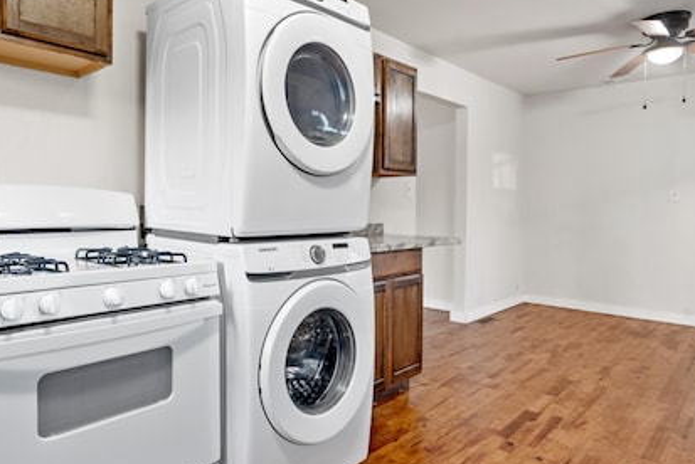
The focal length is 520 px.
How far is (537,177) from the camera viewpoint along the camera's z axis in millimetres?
6281

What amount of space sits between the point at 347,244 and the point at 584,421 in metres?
1.77

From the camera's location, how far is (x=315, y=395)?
216 cm

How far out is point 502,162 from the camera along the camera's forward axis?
5.85 metres

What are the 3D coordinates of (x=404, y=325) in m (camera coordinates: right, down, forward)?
(0.33, 0.56, 3.21)

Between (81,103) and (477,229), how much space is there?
4053 millimetres

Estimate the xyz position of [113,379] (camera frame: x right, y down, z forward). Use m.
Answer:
(-0.69, 0.43, 1.47)

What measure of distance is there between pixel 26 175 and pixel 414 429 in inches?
86.2

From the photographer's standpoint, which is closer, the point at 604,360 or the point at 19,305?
the point at 19,305

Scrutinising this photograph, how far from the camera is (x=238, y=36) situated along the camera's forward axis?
68.3 inches

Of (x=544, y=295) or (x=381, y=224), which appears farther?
(x=544, y=295)

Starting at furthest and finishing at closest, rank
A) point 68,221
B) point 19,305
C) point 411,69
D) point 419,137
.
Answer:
point 419,137 → point 411,69 → point 68,221 → point 19,305

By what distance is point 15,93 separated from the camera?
74.9 inches

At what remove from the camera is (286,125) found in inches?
71.8

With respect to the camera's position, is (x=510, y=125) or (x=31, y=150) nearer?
(x=31, y=150)

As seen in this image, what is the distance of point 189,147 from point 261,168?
39cm

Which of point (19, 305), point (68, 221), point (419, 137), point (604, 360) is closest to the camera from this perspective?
point (19, 305)

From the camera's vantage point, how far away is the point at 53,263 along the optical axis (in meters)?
1.45

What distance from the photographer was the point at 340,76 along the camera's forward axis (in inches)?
83.0

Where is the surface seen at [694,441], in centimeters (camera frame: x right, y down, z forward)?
(168, 102, 279)

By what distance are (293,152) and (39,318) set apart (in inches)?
38.8

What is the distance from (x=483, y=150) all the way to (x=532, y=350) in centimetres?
208

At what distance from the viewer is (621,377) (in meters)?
3.76
